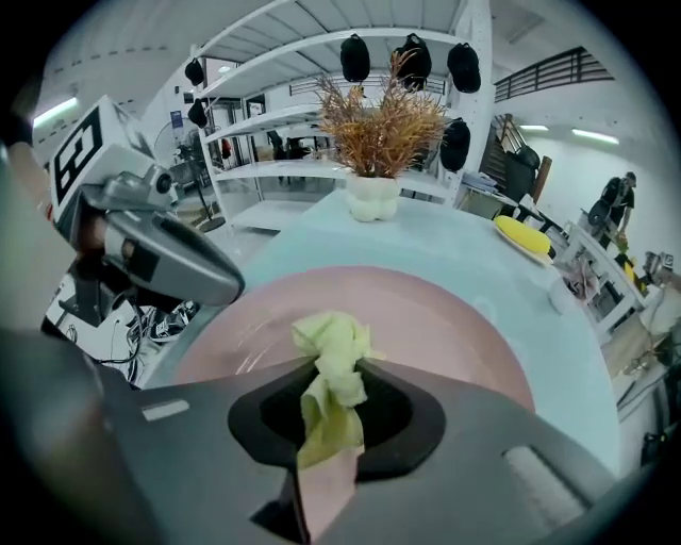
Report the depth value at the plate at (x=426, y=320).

Roughly 12.9 cm

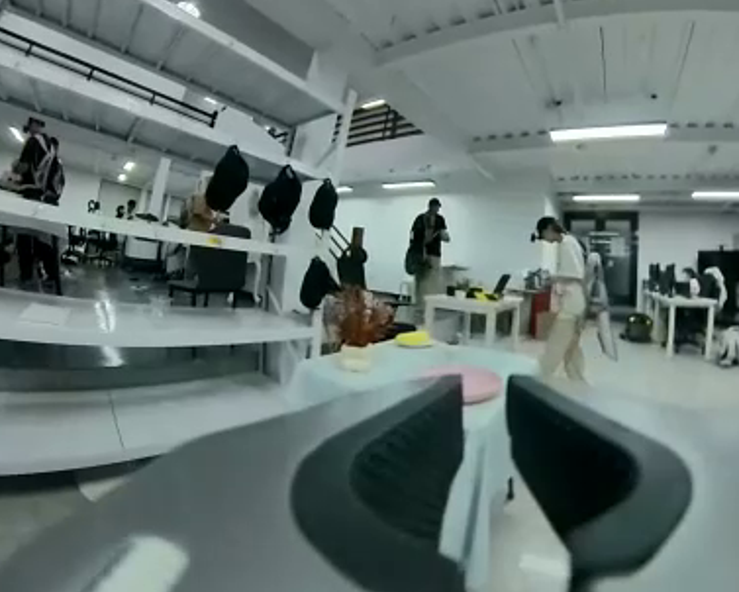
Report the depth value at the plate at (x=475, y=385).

Roughly 80.7 cm

